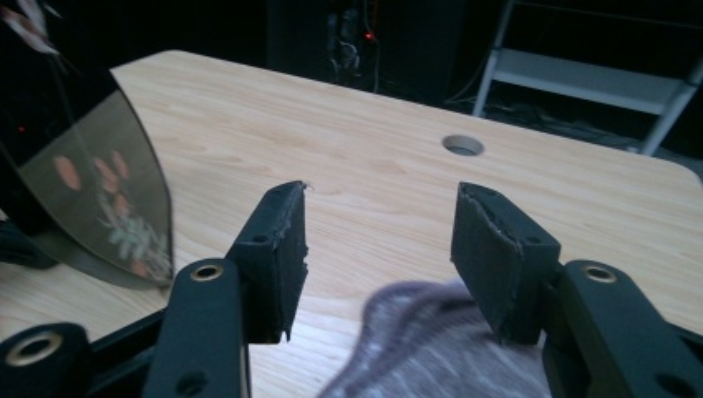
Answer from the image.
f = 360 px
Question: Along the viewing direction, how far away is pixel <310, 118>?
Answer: From the lens, pixel <310, 118> is about 18.3 in away.

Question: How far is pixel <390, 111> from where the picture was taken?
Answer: The z-distance from the camera to pixel <390, 111> is 19.2 in.

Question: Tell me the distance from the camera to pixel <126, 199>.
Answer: The image puts pixel <126, 199> at a depth of 9.0 in.

